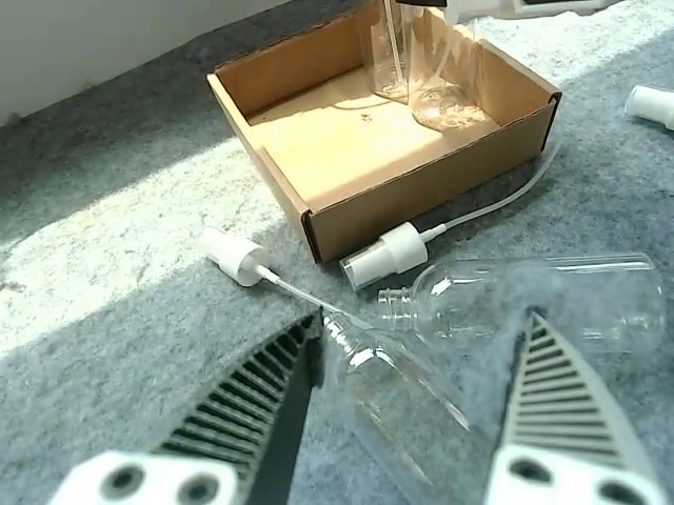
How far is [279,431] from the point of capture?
0.322 feet

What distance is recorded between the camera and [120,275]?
27.7 cm

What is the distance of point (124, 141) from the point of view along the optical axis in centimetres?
35.1

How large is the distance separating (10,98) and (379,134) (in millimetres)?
300

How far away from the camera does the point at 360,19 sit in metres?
0.308

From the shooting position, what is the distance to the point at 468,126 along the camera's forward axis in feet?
0.993

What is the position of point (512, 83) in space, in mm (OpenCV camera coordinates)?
(100, -96, 273)

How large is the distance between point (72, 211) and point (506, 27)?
0.339 m

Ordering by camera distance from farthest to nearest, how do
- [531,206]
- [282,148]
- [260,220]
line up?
[282,148]
[260,220]
[531,206]

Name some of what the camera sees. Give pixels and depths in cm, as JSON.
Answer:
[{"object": "brown cardboard box", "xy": [421, 194], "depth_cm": 25.1}]

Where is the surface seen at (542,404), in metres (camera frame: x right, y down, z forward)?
(0.039, 0.029, 0.089)

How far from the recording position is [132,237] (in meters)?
0.294

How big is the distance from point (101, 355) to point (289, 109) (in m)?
0.200

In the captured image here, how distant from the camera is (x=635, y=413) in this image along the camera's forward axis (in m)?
0.194

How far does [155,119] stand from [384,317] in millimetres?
244

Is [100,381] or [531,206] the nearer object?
[100,381]

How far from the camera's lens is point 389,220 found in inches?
10.06

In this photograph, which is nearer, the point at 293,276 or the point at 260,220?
the point at 293,276
